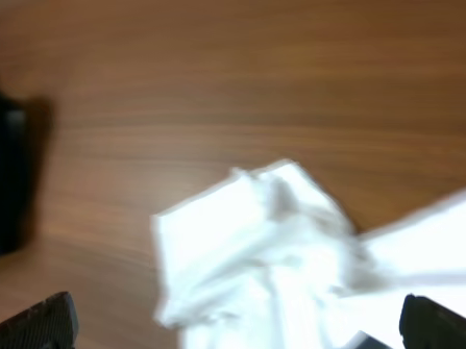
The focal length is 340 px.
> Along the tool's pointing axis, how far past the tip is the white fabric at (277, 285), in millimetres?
137 mm
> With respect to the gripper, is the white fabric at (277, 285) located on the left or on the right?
Right
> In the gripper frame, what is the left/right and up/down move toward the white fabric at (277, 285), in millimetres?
Right 24 mm, down 110 mm
